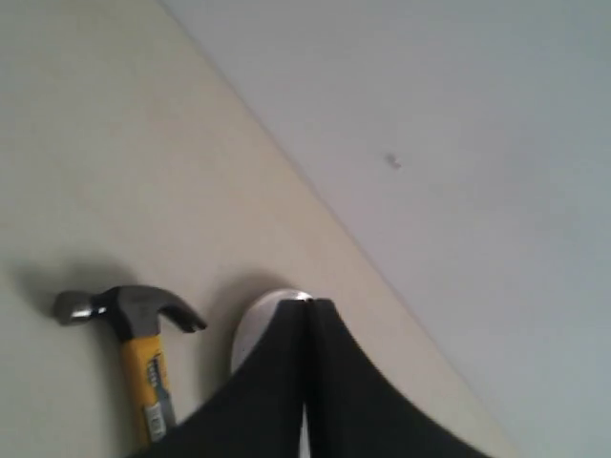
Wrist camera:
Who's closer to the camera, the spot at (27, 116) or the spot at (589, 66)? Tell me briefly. The spot at (27, 116) sits closer.
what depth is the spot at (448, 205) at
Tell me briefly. The depth is 60 cm.
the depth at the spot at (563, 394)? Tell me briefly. Roughly 72 cm.
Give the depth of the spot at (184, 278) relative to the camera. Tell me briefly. That's 41 cm.
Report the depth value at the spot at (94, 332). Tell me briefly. Approximately 33 cm.
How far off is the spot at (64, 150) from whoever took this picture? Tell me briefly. I'd estimate 37 cm.
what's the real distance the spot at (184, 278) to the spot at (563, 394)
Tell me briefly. ~63 cm
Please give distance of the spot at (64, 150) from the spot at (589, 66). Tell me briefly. Around 48 cm.
